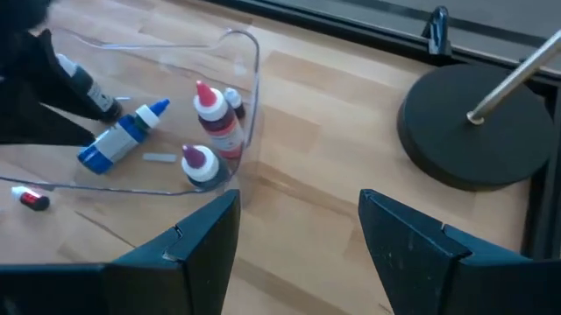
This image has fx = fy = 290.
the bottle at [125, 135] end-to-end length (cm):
12
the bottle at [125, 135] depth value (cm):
34
